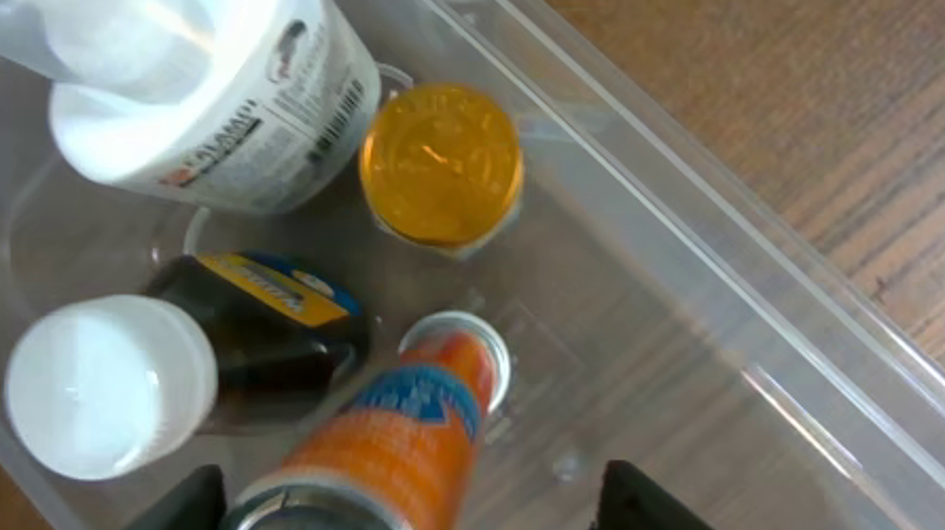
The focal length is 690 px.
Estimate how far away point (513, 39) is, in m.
0.219
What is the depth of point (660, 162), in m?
0.212
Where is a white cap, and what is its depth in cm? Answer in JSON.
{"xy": [109, 391], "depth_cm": 11.5}
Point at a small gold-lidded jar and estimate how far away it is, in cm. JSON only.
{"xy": [443, 168], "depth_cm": 16.6}
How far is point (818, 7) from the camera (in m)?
0.205
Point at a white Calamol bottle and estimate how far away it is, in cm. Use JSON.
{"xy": [179, 24], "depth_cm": 12.0}
